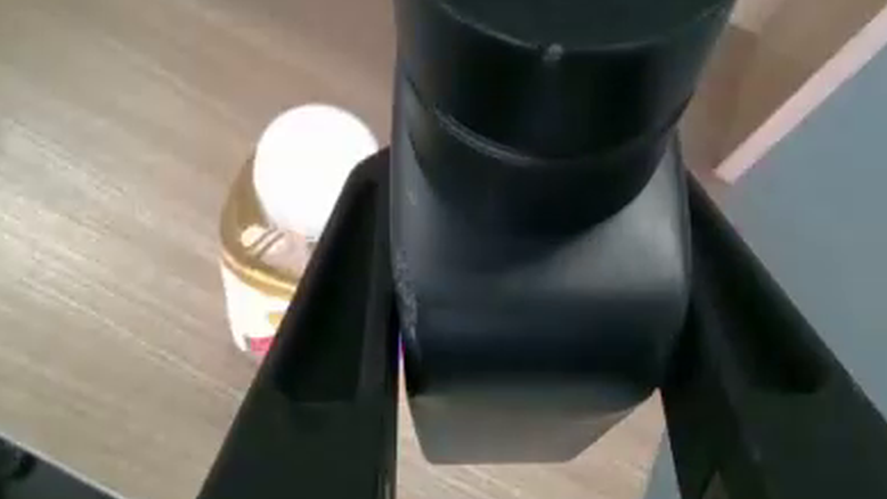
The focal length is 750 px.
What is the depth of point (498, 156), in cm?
6.7
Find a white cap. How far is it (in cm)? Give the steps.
Location: (318, 142)
Edges: (269, 218), (340, 110)
Apparent size = √((340 − 269)² + (218 − 110)²) = 129 px
Real size ≈ 4.1 cm
Distance from the camera = focal length × real size / apparent size = 750 × 4.1 / 129 = 23.8 cm
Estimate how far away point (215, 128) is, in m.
0.437
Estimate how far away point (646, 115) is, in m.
0.063
